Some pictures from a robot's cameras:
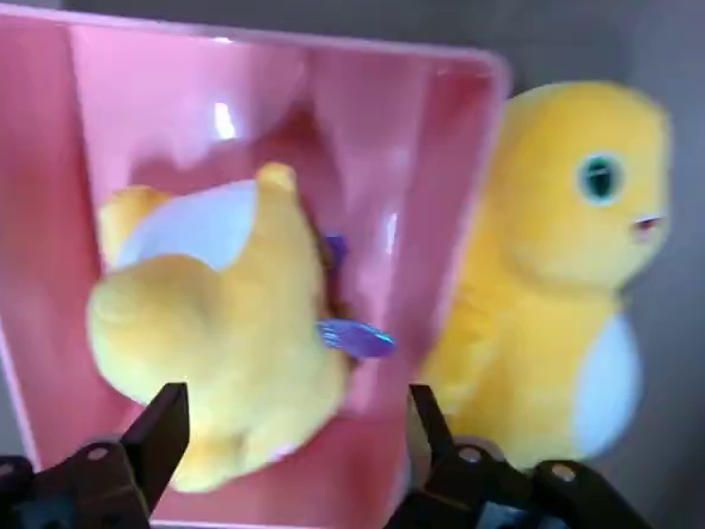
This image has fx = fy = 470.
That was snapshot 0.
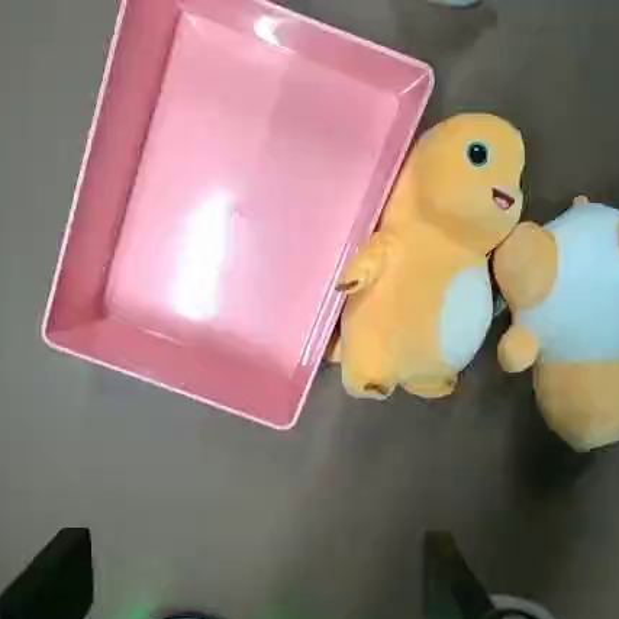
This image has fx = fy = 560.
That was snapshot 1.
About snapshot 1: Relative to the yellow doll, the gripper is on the left.
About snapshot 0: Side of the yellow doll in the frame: left.
